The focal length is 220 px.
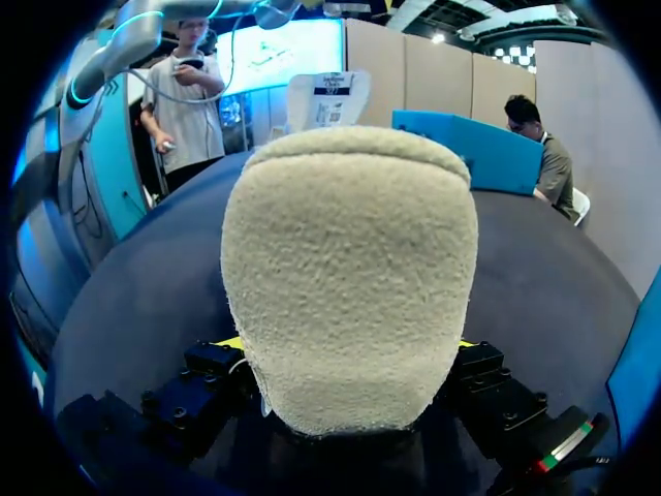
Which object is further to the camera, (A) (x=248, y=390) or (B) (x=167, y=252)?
(B) (x=167, y=252)

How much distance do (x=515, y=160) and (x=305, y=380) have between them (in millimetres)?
537

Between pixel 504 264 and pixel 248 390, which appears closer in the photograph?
pixel 248 390

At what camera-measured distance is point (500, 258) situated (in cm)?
19.7

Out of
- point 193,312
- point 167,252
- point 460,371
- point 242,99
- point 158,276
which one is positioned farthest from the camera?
point 242,99

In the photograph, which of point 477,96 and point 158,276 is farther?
point 477,96

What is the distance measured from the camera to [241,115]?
61.74 inches

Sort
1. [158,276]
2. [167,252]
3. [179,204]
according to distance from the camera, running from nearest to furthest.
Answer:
[158,276] < [167,252] < [179,204]

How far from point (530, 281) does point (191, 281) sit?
13.54 inches

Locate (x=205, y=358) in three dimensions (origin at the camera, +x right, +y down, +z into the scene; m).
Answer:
(-0.050, 0.037, 0.060)

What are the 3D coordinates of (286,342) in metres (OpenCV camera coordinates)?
(-0.016, 0.024, 0.055)

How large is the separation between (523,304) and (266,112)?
7.117 feet

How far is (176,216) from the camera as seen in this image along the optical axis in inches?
11.96

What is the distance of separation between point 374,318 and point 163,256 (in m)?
0.29

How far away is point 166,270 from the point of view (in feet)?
0.61

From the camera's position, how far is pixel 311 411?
0.192 ft

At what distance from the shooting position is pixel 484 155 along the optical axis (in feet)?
1.09

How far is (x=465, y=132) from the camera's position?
30.4cm

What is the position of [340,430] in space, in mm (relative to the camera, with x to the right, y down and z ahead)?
(-2, 63, 59)

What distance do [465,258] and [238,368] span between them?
83 millimetres

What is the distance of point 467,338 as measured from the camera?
0.13 m

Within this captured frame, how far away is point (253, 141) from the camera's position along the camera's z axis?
1.76m

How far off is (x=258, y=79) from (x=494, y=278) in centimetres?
197.1
